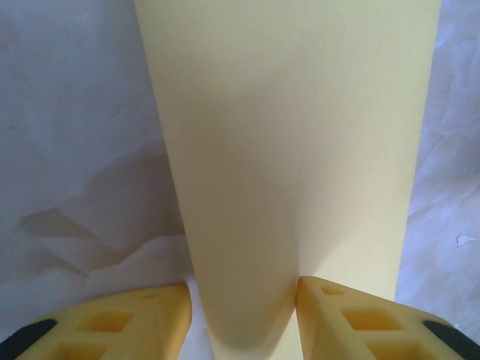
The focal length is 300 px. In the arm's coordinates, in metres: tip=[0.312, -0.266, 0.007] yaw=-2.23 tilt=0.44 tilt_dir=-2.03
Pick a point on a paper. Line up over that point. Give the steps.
Paper: at (300, 135)
Spot straight below the gripper: (237, 290)
Error right in the image ≈ 0.018 m
Error up in the image ≈ 0.048 m
Image right, in the arm's axes = (cos(yaw), sin(yaw)) = (cos(-2.23), sin(-2.23)) = (-0.612, -0.790)
Image up, in the arm's axes = (-sin(yaw), cos(yaw)) = (0.790, -0.612)
Move = error right × image right + error up × image up = 0.018 × (-0.612, -0.790) + 0.048 × (0.790, -0.612) = (0.027, -0.044) m
Target = tip + move = (0.312, -0.266) + (0.027, -0.044) = (0.339, -0.310) m
Distance to move = √(0.027² + (-0.044)²) = 0.052 m
Lined up to begin with (within 0.02 m)? 0.052 ≥ 0.02, so no
